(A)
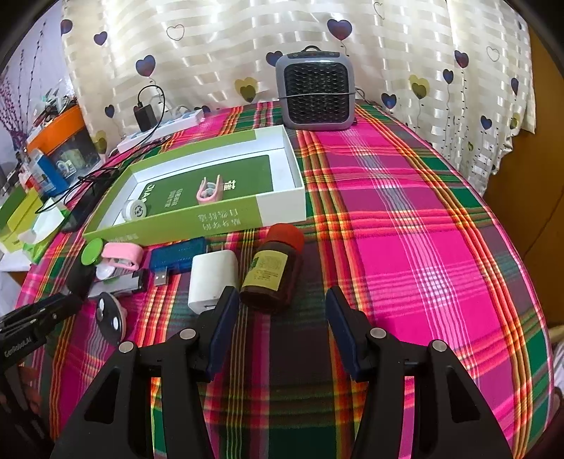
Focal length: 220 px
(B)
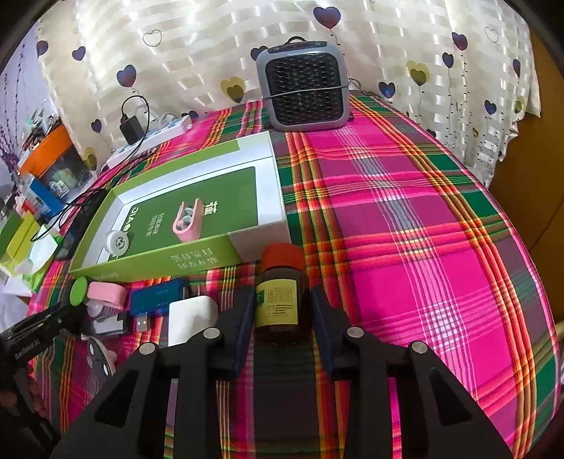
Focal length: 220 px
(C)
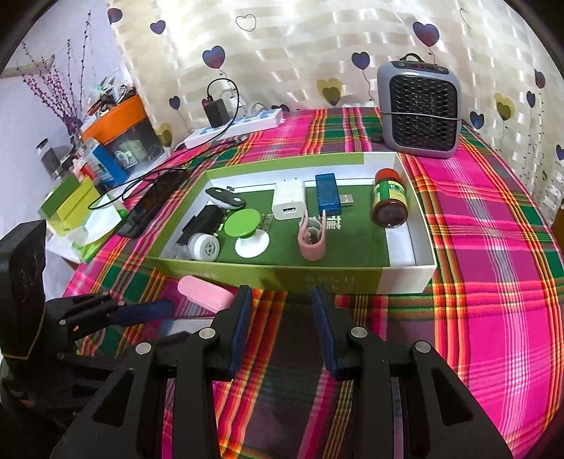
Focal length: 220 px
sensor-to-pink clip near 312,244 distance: 17.7 centimeters
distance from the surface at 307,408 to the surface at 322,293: 7.7 centimeters
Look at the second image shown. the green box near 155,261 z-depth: 14.5 centimeters
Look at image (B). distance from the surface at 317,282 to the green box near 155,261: 12.1 centimeters
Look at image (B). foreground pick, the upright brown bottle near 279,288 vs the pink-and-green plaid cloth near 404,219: The upright brown bottle
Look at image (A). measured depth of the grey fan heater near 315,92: 26.2 centimeters
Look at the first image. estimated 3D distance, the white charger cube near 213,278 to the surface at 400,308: 12.5 centimeters
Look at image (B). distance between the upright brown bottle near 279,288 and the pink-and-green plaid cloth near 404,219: 12.1 centimeters
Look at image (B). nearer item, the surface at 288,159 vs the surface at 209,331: The surface at 209,331
